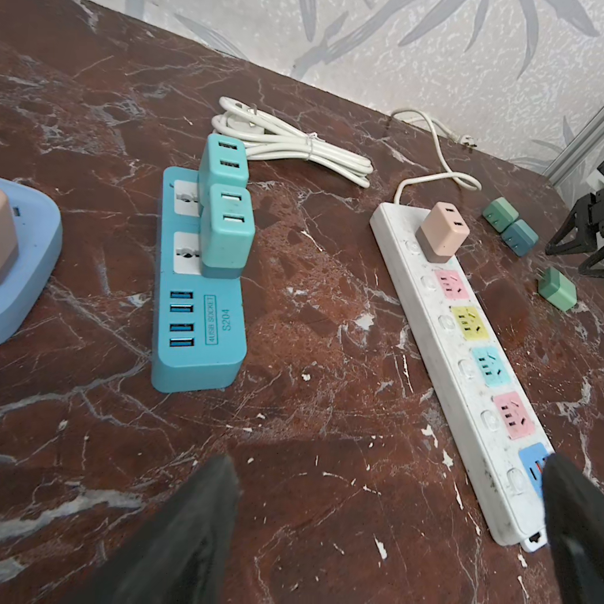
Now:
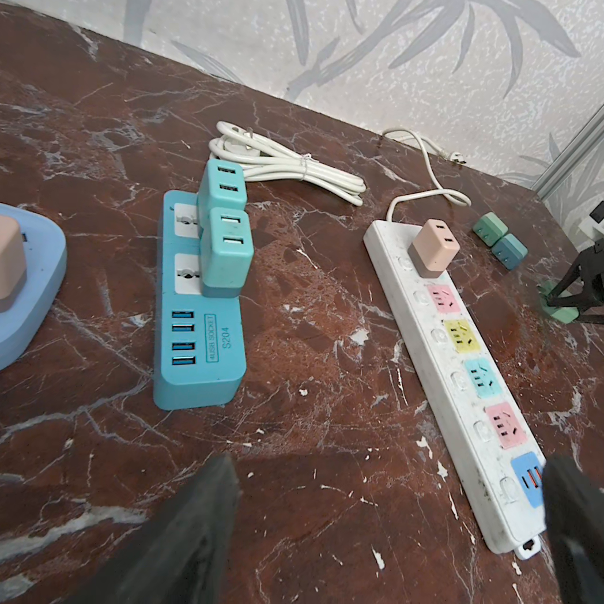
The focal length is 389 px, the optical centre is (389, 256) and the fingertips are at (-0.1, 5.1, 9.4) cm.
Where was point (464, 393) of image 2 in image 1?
[472, 382]
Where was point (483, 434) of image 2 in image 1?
[490, 423]
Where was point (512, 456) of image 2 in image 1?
[520, 447]
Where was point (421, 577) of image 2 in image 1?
[424, 568]
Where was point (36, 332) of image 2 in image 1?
[30, 310]
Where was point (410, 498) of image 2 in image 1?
[414, 487]
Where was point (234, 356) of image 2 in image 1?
[235, 339]
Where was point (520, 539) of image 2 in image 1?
[527, 532]
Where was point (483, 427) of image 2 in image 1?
[491, 416]
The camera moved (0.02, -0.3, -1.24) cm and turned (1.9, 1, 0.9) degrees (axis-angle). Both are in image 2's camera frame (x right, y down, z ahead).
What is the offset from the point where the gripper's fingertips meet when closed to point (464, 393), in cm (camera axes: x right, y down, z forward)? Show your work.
Match in image 1: (472, 382)
Lens distortion: small
Corrected for the turn = (472, 382) rotated by (-1.9, -1, -0.9) degrees = (468, 395)
Shift in x = 468 - 464 = 4 px, too small to triangulate
Estimated depth: about 33.8 cm
Right of the camera: about 6.6 cm
Down from the camera: about 11.2 cm
Offset = (right, down, depth) - fingertips = (6.6, 11.2, 33.8) - (-0.1, 5.1, 9.4) = (6.7, 6.1, 24.4) cm
Between the fingers? no
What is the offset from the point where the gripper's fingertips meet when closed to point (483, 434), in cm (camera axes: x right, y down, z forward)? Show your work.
Match in image 1: (490, 423)
Lens distortion: small
Corrected for the turn = (490, 423) rotated by (-1.9, -1, -0.9) degrees = (487, 436)
Shift in x = 487 - 483 = 4 px, too small to triangulate
Estimated depth: about 31.7 cm
Right of the camera: about 7.7 cm
Down from the camera: about 13.6 cm
Offset = (right, down, depth) - fingertips = (7.7, 13.6, 31.7) - (-0.1, 5.1, 9.4) = (7.8, 8.5, 22.3) cm
Between the fingers? no
